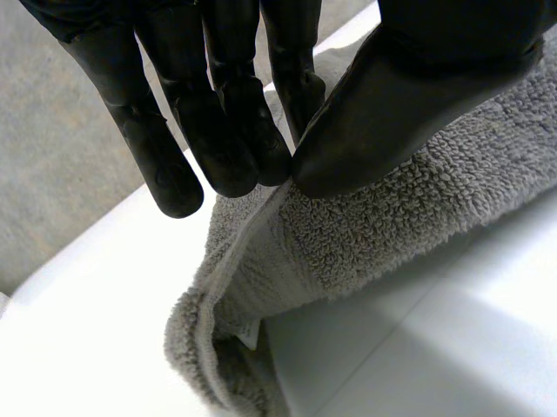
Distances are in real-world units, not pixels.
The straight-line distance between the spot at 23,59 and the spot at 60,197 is 8.0 inches.
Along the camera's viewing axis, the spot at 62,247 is 21.9 inches out.
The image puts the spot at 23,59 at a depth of 18.8 inches.
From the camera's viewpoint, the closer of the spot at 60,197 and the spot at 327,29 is the spot at 60,197.
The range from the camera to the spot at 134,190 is 23.0 inches.
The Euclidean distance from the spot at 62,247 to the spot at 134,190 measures 5.7 inches.
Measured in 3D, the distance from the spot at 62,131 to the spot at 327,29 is 20.5 inches.
